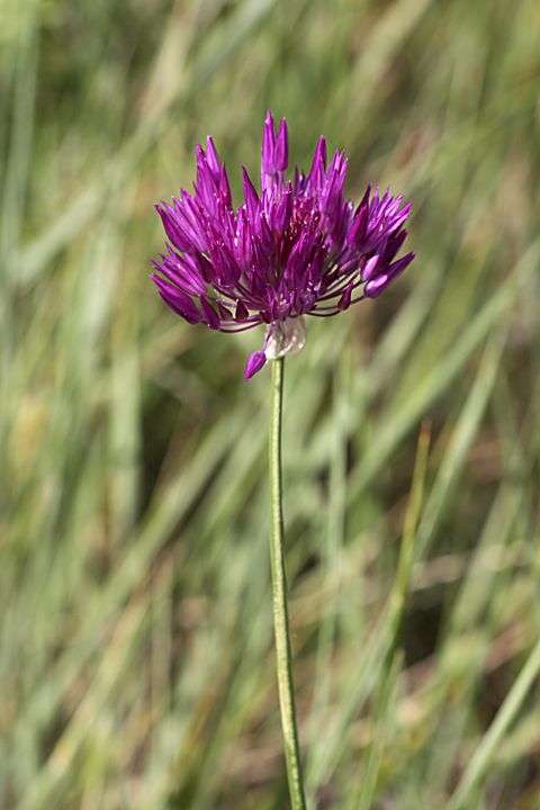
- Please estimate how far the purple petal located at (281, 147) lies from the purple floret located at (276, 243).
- About 1.0 inches
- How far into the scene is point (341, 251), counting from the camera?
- About 7.1 inches
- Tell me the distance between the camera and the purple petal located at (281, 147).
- About 7.6 inches
